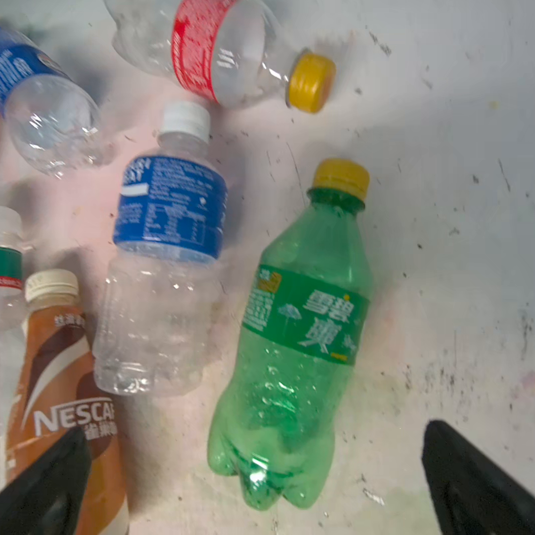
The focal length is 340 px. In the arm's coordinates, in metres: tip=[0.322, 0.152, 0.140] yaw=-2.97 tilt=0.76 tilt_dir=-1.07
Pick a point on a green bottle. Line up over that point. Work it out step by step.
Green bottle: pixel (272, 425)
Spot straight below the gripper: (291, 402)
Offset right in the picture: about -0.009 m
Offset up in the picture: about -0.010 m
Picture right, in the arm's axes = (cos(yaw), sin(yaw)) = (cos(-2.97), sin(-2.97)) = (-0.985, -0.171)
Picture up, in the arm's axes = (-sin(yaw), cos(yaw)) = (0.171, -0.985)
Move = offset right * picture right + offset up * picture up = -0.009 * (-0.985, -0.171) + (-0.010) * (0.171, -0.985) = (0.007, 0.011) m
Goal = tip + move = (0.322, 0.152) + (0.007, 0.011) = (0.329, 0.163) m
Length of the move = sqrt(0.007^2 + 0.011^2) = 0.013 m
Already lined up (within 0.02 m)? 0.013 < 0.02, so yes
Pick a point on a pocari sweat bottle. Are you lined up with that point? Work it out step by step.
Pocari sweat bottle: pixel (169, 228)
Spot straight below the gripper: (291, 402)
Offset right in the picture: about -0.060 m
Offset up in the picture: about 0.078 m
Picture right, in the arm's axes = (cos(yaw), sin(yaw)) = (cos(-2.97), sin(-2.97)) = (-0.985, -0.171)
Picture up, in the arm's axes = (-sin(yaw), cos(yaw)) = (0.171, -0.985)
Move = offset right * picture right + offset up * picture up = -0.060 * (-0.985, -0.171) + 0.078 * (0.171, -0.985) = (0.072, -0.067) m
Goal = tip + move = (0.322, 0.152) + (0.072, -0.067) = (0.394, 0.085) m
Length of the move = sqrt(0.072^2 + (-0.067)^2) = 0.098 m
Lined up (within 0.02 m)? 0.098 >= 0.02, so no
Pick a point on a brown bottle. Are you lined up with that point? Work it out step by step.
Brown bottle: pixel (58, 402)
Spot straight below the gripper: (291, 402)
Offset right in the picture: about -0.134 m
Offset up in the picture: about -0.006 m
Picture right, in the arm's axes = (cos(yaw), sin(yaw)) = (cos(-2.97), sin(-2.97)) = (-0.985, -0.171)
Picture up, in the arm's axes = (-sin(yaw), cos(yaw)) = (0.171, -0.985)
Move = offset right * picture right + offset up * picture up = -0.134 * (-0.985, -0.171) + (-0.006) * (0.171, -0.985) = (0.131, 0.029) m
Goal = tip + move = (0.322, 0.152) + (0.131, 0.029) = (0.453, 0.181) m
Length of the move = sqrt(0.131^2 + 0.029^2) = 0.134 m
Lined up (within 0.02 m)? 0.134 >= 0.02, so no
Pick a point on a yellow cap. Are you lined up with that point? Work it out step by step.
Yellow cap: pixel (312, 74)
Spot straight below the gripper: (291, 402)
Offset right in the picture: about 0.017 m
Offset up in the picture: about 0.161 m
Picture right, in the arm's axes = (cos(yaw), sin(yaw)) = (cos(-2.97), sin(-2.97)) = (-0.985, -0.171)
Picture up, in the arm's axes = (-sin(yaw), cos(yaw)) = (0.171, -0.985)
Move = offset right * picture right + offset up * picture up = 0.017 * (-0.985, -0.171) + 0.161 * (0.171, -0.985) = (0.011, -0.161) m
Goal = tip + move = (0.322, 0.152) + (0.011, -0.161) = (0.333, -0.009) m
Length of the move = sqrt(0.011^2 + (-0.161)^2) = 0.161 m
Lined up (within 0.02 m)? 0.161 >= 0.02, so no
